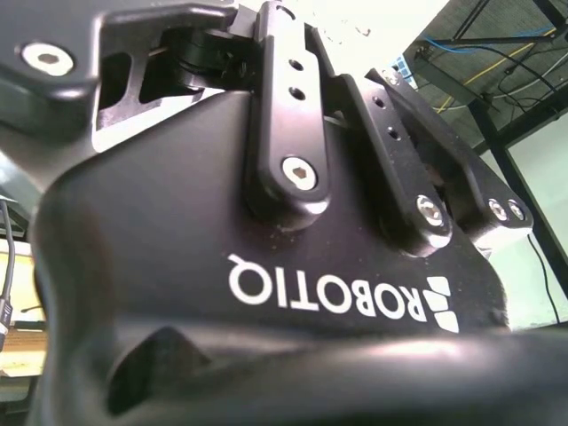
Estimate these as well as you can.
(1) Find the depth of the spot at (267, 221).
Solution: about 0.068 m
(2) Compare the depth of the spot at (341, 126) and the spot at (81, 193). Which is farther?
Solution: the spot at (341, 126)
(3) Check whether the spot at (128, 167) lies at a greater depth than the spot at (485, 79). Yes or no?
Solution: no
